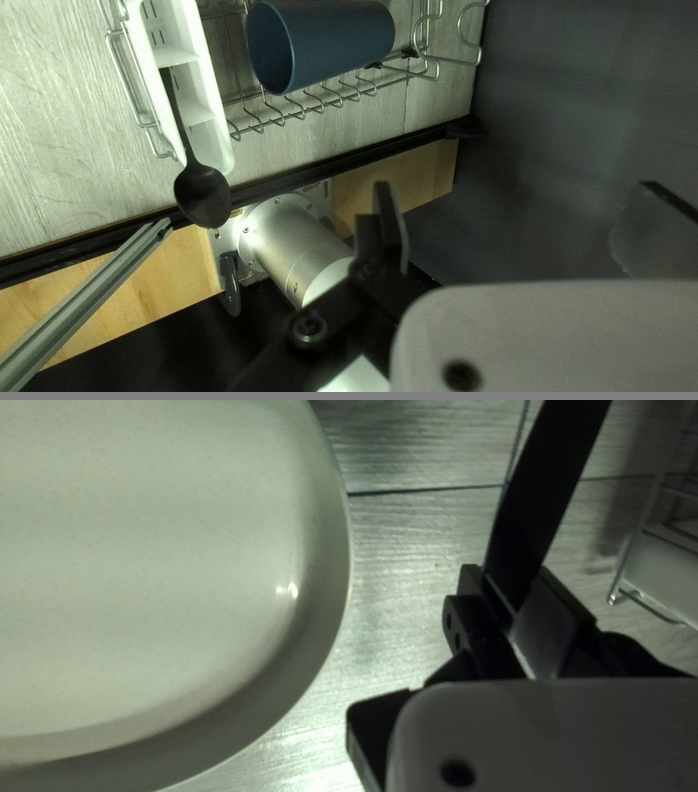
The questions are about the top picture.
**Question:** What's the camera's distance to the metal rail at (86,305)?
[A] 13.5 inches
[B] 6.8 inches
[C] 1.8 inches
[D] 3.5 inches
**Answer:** A

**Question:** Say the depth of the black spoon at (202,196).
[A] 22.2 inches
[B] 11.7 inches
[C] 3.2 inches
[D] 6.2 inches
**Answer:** B

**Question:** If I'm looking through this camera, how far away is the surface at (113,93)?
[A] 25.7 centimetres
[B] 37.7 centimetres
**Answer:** B

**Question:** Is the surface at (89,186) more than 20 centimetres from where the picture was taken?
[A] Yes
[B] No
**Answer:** A

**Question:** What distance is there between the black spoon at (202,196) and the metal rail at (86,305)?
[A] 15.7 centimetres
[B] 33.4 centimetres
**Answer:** A

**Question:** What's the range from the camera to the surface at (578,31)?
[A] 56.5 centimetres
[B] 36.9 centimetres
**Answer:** A

